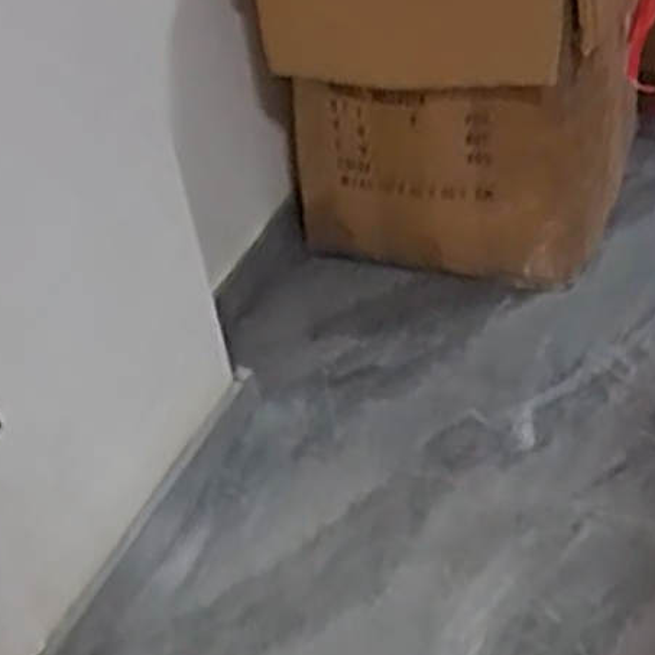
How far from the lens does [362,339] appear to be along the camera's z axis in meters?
1.702

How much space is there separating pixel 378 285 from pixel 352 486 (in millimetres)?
397

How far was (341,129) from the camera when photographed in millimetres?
1627

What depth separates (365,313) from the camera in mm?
1741

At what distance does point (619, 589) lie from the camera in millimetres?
1320

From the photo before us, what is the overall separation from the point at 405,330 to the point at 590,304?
0.293m

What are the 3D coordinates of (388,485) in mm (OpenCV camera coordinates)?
(84, 212, 1509)

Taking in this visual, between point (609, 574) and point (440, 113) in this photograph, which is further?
point (440, 113)

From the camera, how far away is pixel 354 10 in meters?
1.481

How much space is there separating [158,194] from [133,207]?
5.0cm

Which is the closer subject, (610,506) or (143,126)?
(610,506)

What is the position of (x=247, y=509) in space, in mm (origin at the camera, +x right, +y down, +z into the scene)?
(-103, 240, 1502)

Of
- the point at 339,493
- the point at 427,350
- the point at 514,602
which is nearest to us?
the point at 514,602

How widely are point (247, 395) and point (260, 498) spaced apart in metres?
0.167

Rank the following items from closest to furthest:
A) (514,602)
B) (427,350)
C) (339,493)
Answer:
(514,602) < (339,493) < (427,350)

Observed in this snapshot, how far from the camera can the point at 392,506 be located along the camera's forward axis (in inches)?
58.15

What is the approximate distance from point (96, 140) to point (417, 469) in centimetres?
66.9

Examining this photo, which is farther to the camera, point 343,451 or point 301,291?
point 301,291

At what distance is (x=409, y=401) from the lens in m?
1.613

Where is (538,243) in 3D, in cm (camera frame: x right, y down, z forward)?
(33.6, -13.3, 171.8)

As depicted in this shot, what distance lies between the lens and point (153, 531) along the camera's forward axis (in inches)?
58.04

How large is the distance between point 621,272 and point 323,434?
0.545 metres

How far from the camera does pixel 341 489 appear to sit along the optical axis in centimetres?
151.0
